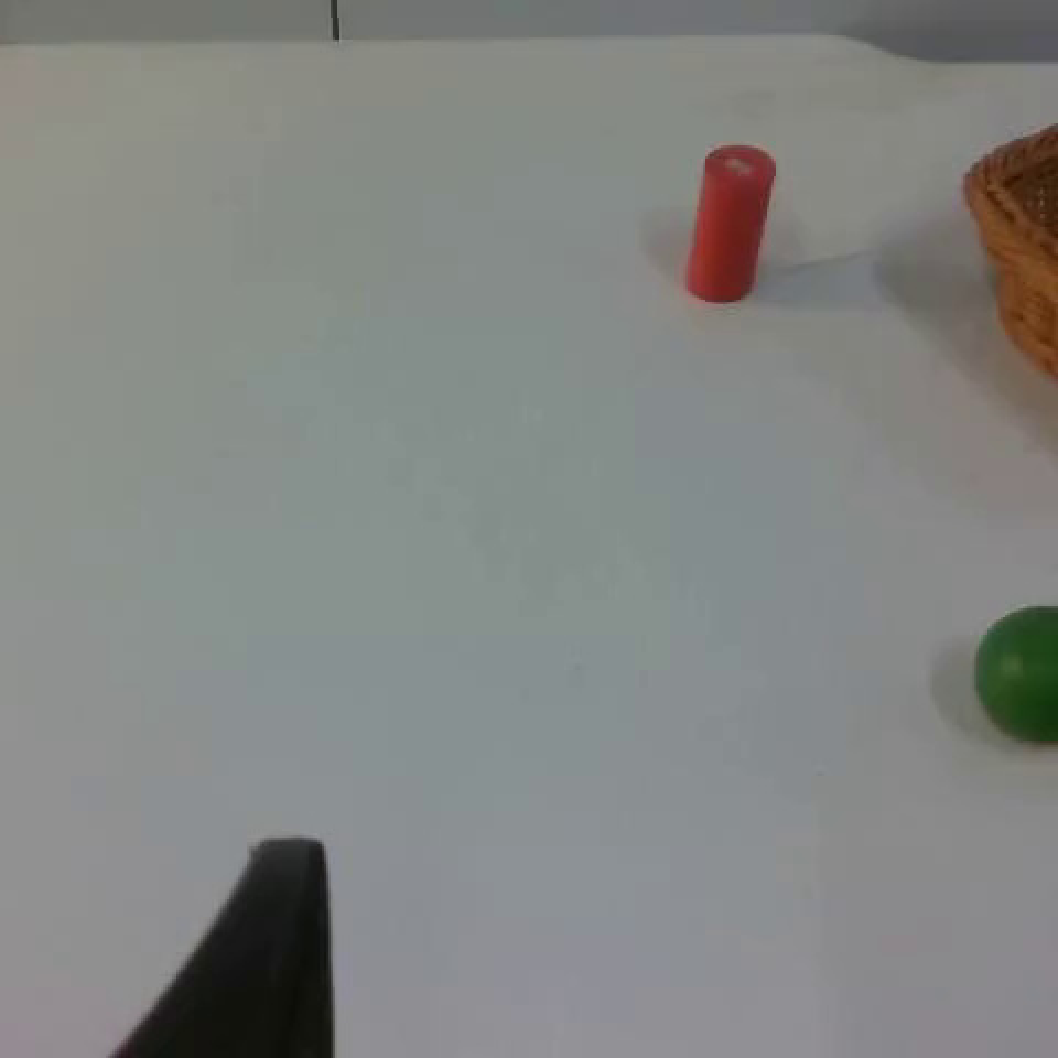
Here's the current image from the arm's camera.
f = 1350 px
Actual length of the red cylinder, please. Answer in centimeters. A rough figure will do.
7 cm

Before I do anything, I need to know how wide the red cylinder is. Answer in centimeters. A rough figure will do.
3 cm

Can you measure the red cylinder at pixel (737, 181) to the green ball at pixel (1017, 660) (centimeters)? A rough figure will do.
23 cm

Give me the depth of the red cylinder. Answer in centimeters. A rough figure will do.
56 cm

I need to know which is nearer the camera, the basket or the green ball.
the green ball

